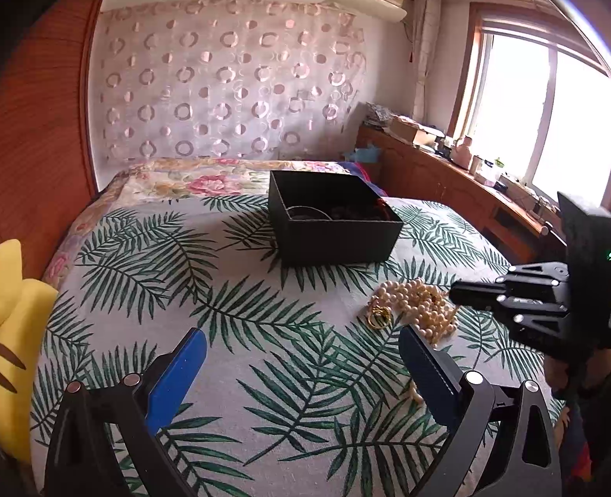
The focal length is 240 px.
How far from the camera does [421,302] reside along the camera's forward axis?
0.211 metres

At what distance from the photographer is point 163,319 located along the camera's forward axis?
16.9cm

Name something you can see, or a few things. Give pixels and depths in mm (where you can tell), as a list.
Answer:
- leaf-print bedcover [265, 354]: 164 mm
- open black box [335, 226]: 221 mm
- yellow plush toy [8, 327]
- cluttered wooden sideboard [457, 171]: 1219 mm

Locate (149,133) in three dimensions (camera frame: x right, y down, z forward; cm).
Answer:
(-127.8, -96.7, 149.7)

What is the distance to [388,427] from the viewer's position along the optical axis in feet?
0.414

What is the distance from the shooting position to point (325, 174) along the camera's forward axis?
12.60 inches

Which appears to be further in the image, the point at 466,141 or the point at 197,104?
the point at 197,104

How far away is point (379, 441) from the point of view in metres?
0.117

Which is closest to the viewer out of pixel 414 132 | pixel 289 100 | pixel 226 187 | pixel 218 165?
pixel 226 187

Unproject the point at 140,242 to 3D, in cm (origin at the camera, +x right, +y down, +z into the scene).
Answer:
(-19.7, -1.0, 23.6)

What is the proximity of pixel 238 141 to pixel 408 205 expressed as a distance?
1818mm

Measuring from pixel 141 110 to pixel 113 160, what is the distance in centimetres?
50.3

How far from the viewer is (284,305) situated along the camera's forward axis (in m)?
0.204

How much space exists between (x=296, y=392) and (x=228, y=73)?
6.793 ft

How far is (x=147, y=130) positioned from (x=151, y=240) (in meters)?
1.921

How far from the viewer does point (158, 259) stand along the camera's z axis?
221 mm

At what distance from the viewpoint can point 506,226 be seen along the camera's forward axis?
95.2cm

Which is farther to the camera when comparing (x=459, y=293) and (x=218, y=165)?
(x=218, y=165)
